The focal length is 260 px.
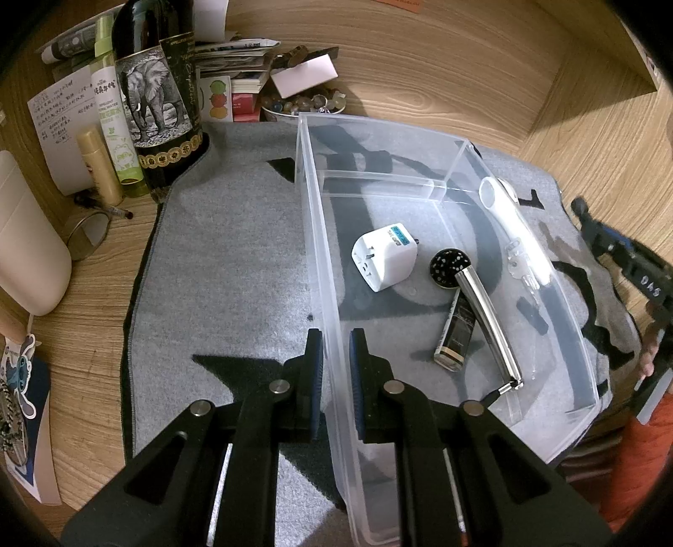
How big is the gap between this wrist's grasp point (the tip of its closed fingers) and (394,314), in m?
0.063

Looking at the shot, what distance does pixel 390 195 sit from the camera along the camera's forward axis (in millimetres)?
248

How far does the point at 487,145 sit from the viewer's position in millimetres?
415

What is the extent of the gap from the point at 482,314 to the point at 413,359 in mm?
60

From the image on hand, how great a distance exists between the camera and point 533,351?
17.6cm

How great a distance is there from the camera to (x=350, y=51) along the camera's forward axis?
0.864ft

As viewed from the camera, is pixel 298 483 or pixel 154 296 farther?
pixel 154 296

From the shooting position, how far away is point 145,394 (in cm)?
11.9

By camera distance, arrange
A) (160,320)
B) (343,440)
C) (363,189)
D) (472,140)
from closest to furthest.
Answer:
(343,440)
(160,320)
(363,189)
(472,140)

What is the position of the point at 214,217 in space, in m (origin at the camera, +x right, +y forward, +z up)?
(-0.104, 0.199, 0.046)

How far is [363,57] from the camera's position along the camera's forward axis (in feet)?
0.897

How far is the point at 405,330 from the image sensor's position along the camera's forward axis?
0.567ft

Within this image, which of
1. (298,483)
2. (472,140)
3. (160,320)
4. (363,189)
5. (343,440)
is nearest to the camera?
(343,440)

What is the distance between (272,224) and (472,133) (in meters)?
0.429

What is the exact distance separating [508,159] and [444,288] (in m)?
0.337

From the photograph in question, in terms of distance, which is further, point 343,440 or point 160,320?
point 160,320

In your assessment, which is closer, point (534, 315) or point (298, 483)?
point (298, 483)

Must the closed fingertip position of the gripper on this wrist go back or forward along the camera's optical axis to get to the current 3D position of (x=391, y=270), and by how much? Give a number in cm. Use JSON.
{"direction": "forward", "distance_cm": 3.2}

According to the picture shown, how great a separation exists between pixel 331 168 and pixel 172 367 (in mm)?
205

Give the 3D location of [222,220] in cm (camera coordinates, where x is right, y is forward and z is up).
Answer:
(-9.6, 19.9, 4.3)

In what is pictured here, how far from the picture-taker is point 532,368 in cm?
16.7

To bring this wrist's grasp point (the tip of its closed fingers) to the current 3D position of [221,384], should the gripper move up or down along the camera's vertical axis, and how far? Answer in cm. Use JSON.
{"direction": "down", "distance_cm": 3.3}

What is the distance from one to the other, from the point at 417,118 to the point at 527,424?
446 millimetres

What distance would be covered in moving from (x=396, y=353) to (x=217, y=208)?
185mm

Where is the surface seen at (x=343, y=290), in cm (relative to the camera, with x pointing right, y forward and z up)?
(0.5, 18.3, -1.3)

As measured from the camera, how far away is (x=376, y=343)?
16.5 centimetres

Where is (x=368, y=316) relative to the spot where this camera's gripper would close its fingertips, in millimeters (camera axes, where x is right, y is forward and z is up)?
(22, 45, 5)
